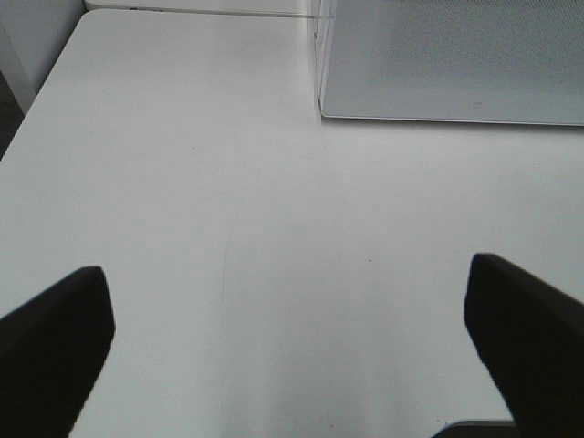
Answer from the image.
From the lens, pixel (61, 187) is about 0.462m away.
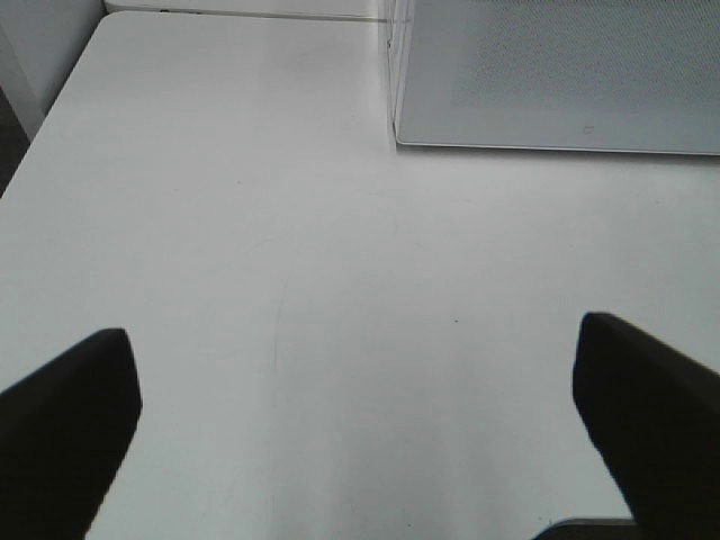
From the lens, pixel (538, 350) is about 0.409m away.
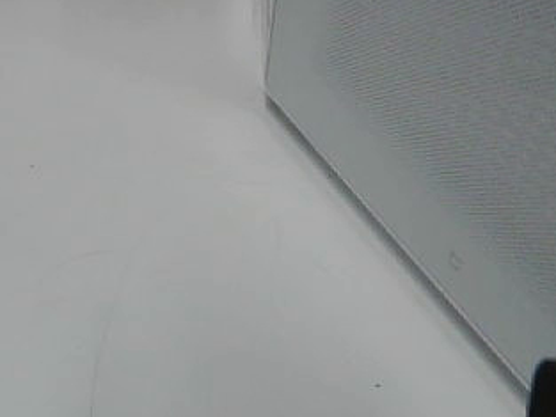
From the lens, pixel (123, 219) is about 0.476m away.
